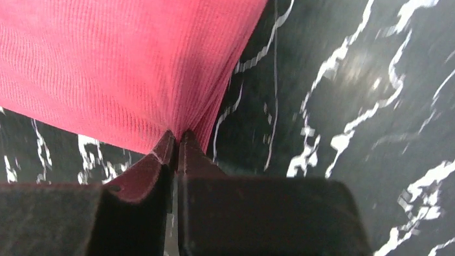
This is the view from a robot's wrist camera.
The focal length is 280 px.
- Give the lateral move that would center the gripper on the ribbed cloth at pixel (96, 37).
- left 1.4 in
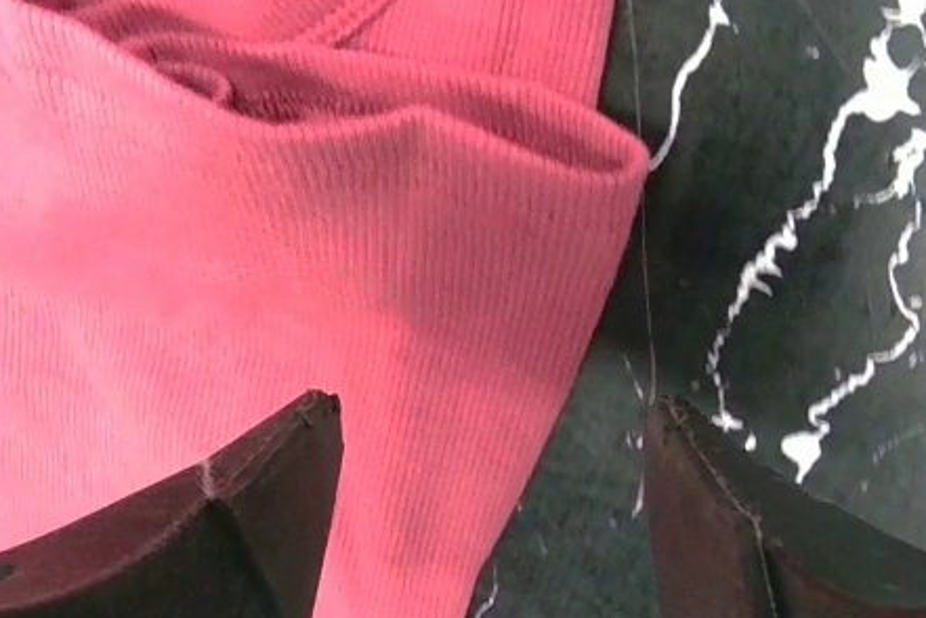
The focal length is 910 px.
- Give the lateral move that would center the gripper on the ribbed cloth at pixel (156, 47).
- left 2.3 in
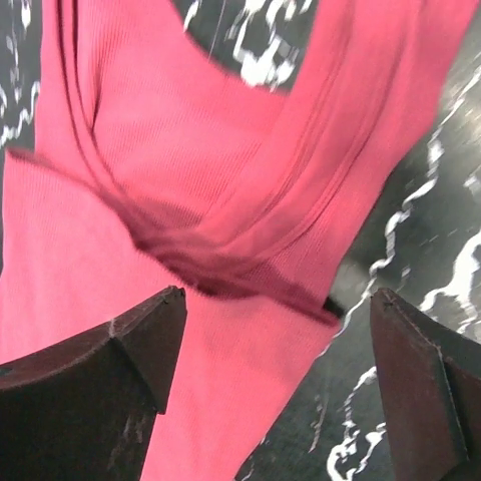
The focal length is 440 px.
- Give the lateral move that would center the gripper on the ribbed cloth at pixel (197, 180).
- left 1.6 in
